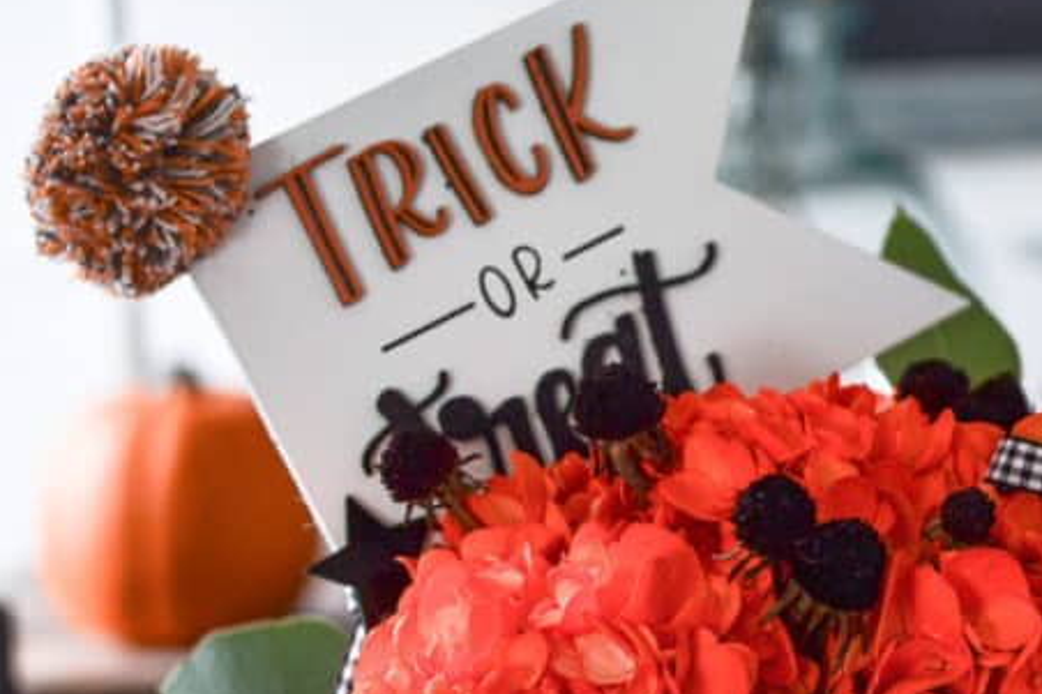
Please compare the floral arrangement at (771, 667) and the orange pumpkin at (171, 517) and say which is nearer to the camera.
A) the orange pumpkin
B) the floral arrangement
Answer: B
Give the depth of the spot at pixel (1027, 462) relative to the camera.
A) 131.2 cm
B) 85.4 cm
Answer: B
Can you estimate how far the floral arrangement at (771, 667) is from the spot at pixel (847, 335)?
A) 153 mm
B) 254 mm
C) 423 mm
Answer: A
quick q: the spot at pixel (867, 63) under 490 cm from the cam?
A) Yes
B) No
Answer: A
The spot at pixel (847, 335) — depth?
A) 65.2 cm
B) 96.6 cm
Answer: B
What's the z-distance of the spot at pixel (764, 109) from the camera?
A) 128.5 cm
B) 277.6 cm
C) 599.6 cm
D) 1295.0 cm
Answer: B
